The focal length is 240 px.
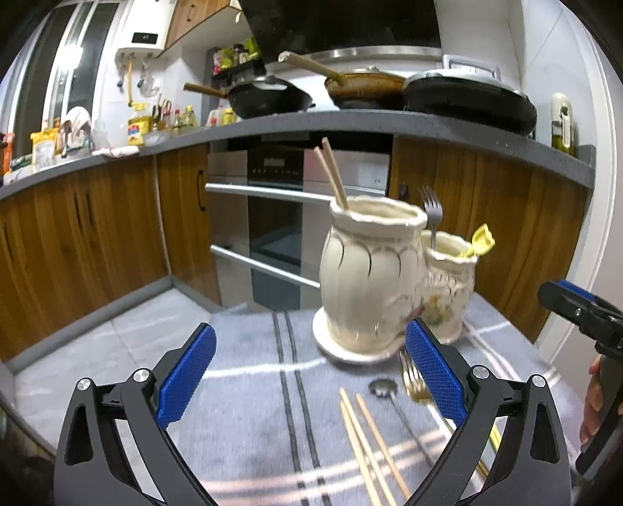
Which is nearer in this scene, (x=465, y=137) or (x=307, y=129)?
(x=465, y=137)

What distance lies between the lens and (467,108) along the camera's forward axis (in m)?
0.285

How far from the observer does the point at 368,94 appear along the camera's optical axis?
1.829ft

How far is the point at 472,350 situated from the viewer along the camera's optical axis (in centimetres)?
23.4

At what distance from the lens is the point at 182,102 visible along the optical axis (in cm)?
113.8

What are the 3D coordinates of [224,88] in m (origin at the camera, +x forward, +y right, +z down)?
(1.190, -0.562, -1.086)

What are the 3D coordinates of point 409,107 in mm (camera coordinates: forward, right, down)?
(401, 204, -314)

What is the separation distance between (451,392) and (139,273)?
4.284 ft

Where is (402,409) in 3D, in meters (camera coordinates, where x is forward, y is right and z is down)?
(0.175, 0.083, 0.138)

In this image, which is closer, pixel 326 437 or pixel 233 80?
pixel 326 437

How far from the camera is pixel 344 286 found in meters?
0.189

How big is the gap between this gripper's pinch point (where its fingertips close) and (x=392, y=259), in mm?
80

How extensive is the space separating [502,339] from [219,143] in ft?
2.971

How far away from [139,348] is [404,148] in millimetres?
1144

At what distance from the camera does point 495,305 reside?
0.392m

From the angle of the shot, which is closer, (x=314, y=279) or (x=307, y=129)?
(x=307, y=129)

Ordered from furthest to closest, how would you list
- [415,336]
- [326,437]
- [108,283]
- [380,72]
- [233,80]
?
[233,80]
[108,283]
[380,72]
[326,437]
[415,336]

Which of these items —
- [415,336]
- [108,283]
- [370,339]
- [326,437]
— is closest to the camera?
[415,336]

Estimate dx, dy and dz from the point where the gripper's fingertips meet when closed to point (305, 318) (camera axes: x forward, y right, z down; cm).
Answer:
(15.6, -0.7, 4.1)

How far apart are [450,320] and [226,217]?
0.701 m

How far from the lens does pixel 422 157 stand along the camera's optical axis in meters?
0.391

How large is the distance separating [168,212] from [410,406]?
1147 millimetres

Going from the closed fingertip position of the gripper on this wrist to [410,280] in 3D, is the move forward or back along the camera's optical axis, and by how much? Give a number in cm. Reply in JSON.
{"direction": "forward", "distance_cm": 5.1}

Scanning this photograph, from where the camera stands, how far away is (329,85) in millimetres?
615

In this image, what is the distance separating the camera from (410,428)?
154 mm

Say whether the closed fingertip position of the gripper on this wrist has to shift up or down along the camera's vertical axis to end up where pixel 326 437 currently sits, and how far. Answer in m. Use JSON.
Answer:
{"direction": "down", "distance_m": 0.109}

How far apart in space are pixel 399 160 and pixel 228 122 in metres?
1.208
